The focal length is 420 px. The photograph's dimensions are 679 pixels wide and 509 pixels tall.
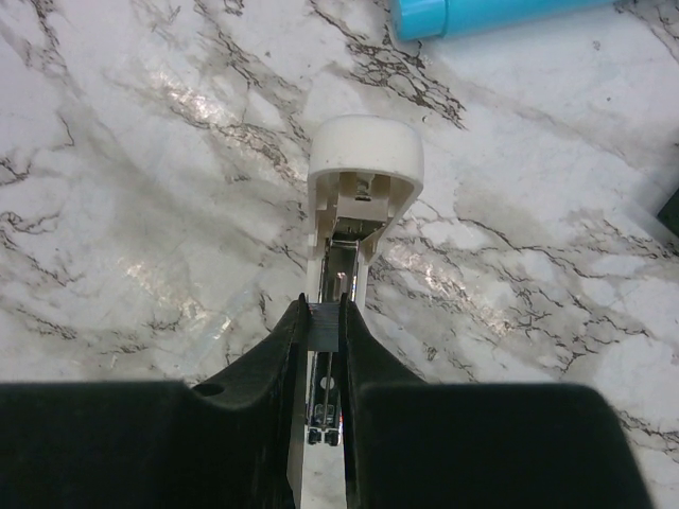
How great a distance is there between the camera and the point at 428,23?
0.609 feet

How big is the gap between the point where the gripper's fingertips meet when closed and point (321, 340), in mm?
11

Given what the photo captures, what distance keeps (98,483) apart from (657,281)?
269mm

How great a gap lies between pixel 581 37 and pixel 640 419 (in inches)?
8.15

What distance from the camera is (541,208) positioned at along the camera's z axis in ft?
0.71

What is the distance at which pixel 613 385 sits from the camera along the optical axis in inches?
8.86

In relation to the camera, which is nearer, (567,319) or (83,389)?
(83,389)

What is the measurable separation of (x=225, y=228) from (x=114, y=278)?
6.1 centimetres

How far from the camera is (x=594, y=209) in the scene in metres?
0.22

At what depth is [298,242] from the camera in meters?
0.21

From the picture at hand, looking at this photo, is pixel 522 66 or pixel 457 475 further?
pixel 522 66

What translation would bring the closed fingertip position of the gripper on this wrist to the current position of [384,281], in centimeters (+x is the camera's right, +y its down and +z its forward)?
(2.8, -0.7, 6.5)

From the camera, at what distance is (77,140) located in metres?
0.20

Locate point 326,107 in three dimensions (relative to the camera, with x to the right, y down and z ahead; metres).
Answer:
(-0.008, -0.074, 0.206)

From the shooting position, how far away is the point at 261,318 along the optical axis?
212 mm

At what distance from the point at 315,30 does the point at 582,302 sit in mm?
197

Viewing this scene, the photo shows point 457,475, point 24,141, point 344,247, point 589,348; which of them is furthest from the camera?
point 589,348

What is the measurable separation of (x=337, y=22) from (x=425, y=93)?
0.183ft

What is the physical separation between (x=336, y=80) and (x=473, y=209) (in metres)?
0.10

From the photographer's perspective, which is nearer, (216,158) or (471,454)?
(471,454)

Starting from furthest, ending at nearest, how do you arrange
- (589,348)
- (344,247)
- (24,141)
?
(589,348)
(24,141)
(344,247)

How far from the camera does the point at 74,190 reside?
203mm

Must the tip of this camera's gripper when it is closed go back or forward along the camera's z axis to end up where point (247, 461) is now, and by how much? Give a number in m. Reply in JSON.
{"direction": "back", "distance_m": 0.094}

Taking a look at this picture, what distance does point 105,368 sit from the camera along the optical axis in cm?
21.0

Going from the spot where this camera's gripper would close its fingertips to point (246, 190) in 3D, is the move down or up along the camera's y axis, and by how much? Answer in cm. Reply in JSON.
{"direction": "up", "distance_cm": 5.3}

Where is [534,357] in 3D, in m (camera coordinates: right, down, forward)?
(0.103, 0.054, 0.221)

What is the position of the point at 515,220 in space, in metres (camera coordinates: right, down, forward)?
(0.090, -0.019, 0.216)
